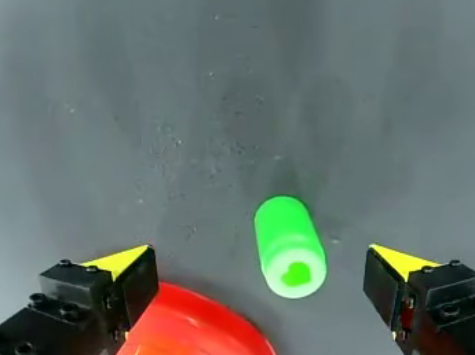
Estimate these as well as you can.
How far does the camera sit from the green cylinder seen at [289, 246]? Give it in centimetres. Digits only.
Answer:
9.8
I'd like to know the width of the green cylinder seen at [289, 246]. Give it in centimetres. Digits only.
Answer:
2.3
